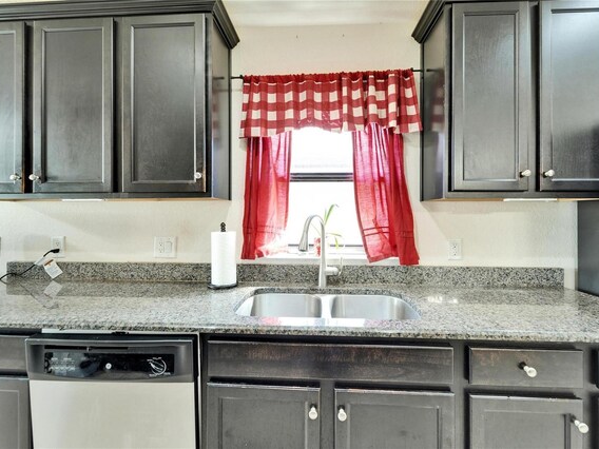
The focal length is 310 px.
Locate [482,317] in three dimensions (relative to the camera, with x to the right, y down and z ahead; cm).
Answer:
(68, 35, 113)

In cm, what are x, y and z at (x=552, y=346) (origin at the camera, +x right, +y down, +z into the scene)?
(84, 41, 101)

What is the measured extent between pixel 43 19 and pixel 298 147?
139 centimetres

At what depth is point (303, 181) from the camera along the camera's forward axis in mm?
1860

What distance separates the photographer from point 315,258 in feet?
5.82

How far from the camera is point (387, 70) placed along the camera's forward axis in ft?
5.67

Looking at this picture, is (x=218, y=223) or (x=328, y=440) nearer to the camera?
(x=328, y=440)

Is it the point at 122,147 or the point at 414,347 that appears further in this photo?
the point at 122,147

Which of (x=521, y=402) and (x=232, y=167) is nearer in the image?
(x=521, y=402)

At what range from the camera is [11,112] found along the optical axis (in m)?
1.51

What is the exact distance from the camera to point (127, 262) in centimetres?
183

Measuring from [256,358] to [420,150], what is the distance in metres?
1.38

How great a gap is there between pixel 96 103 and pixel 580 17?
223cm

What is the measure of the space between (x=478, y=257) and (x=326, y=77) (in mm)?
1315

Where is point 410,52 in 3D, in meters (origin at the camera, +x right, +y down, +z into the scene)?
(0.63, -0.98, 1.73)

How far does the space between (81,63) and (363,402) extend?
1.92 meters

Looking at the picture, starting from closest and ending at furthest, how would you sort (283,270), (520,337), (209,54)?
(520,337)
(209,54)
(283,270)

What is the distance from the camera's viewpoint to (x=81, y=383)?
111cm

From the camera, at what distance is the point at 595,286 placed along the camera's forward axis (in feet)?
4.90

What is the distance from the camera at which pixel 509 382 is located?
102 cm

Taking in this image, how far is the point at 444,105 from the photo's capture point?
4.51 ft

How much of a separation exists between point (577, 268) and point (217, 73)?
7.12 ft

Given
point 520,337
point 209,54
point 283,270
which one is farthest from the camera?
point 283,270
